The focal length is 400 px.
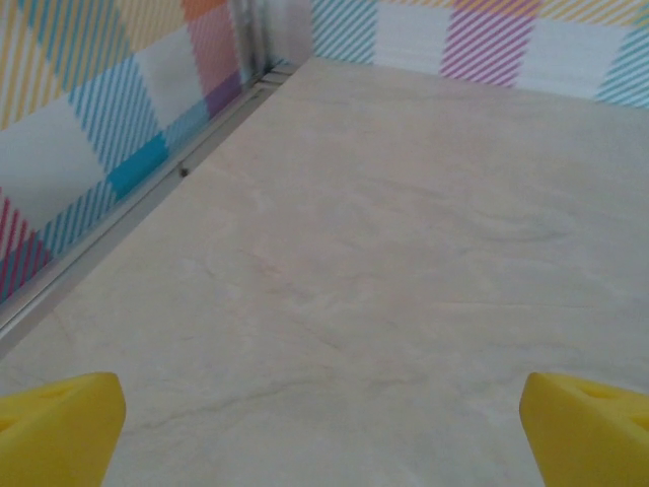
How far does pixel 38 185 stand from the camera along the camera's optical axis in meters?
0.33

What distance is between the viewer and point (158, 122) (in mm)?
444

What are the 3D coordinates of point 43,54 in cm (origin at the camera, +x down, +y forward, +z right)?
(-15.0, 31.1, -21.7)

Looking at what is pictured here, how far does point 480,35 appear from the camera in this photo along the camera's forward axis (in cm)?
44.9

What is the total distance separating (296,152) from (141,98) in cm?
17.5

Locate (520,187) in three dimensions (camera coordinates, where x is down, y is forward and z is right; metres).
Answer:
(-0.051, 0.349, 0.178)

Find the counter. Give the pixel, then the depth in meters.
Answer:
(384, 254), 0.301 meters

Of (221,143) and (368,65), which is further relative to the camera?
(368,65)

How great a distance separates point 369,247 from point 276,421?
144 millimetres

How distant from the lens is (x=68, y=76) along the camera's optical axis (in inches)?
13.13

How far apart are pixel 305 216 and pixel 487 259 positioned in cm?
14.5

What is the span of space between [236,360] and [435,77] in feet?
1.39

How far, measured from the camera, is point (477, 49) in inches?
18.08

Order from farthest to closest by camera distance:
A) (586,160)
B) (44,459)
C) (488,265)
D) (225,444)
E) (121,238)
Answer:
1. (586,160)
2. (121,238)
3. (488,265)
4. (225,444)
5. (44,459)

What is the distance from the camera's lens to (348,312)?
26.7 centimetres

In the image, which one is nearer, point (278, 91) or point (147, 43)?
point (147, 43)

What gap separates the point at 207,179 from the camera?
36.9 cm

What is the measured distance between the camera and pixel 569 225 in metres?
0.32
